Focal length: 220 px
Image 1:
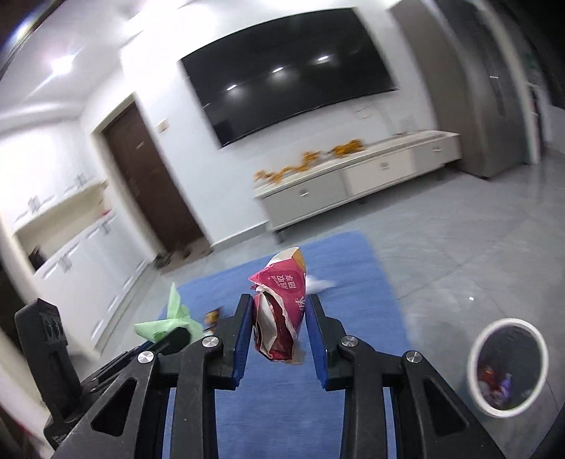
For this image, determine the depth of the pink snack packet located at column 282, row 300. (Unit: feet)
0.4 ft
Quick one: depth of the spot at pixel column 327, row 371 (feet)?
0.2 ft
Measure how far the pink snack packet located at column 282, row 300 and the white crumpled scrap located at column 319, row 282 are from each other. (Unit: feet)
0.9 ft
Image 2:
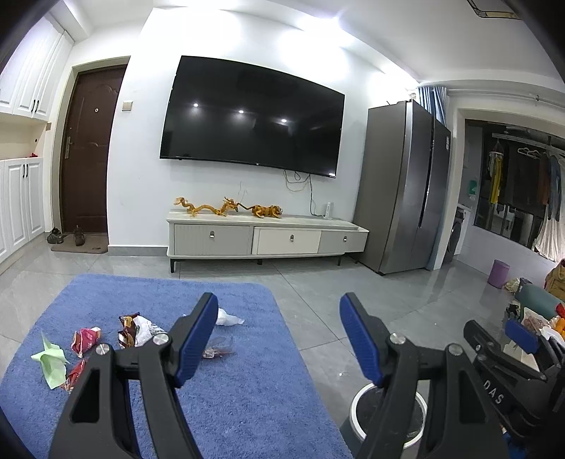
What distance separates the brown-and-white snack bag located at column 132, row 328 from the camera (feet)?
1.0 ft
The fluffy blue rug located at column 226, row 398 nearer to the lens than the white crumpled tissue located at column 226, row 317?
yes
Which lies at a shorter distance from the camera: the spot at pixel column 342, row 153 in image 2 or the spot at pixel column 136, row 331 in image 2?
the spot at pixel column 136, row 331 in image 2
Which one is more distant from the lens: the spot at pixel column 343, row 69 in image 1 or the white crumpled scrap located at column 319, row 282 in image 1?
the spot at pixel column 343, row 69 in image 1
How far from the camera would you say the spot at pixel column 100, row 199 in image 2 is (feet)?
5.7 ft
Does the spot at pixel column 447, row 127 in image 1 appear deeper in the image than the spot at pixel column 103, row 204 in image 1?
no
